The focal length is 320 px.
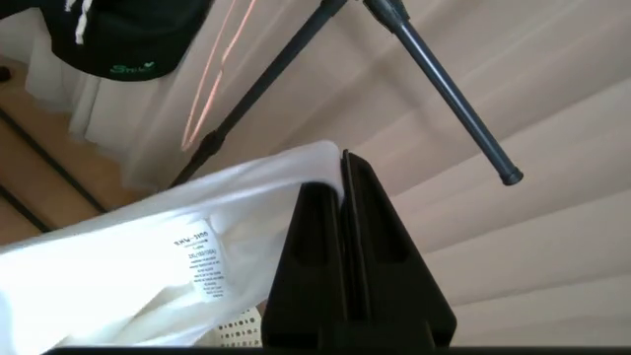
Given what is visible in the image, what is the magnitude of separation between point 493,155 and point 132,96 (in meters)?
1.043

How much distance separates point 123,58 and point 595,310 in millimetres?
1173

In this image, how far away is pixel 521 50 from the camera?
525 millimetres

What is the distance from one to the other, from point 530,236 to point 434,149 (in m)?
0.279

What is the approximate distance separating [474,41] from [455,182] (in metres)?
0.288

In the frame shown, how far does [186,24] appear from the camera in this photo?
65.6 cm

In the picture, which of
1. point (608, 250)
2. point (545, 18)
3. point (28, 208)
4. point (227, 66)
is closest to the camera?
point (545, 18)

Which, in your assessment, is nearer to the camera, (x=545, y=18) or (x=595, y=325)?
(x=545, y=18)

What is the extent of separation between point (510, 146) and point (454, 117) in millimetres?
116

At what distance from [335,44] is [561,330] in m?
0.860

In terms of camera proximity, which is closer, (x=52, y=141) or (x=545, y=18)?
(x=545, y=18)

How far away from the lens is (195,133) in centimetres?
107.0

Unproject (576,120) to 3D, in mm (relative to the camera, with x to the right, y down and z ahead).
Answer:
(446, -97, 538)

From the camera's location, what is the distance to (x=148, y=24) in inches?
24.51

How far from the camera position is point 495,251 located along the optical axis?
2.434 feet

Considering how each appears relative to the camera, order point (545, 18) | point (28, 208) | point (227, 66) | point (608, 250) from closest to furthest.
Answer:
point (545, 18) → point (608, 250) → point (227, 66) → point (28, 208)

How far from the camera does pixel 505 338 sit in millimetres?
868

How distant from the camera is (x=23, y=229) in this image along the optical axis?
40.24 inches

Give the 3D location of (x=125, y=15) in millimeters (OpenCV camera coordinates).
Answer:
(-349, -304, 595)

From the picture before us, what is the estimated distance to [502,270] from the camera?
2.491 ft

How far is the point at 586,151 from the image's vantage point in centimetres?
55.4

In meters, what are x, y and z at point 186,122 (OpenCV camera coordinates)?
(-0.401, -0.176, 1.024)

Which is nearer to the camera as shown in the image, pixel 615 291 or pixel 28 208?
pixel 615 291
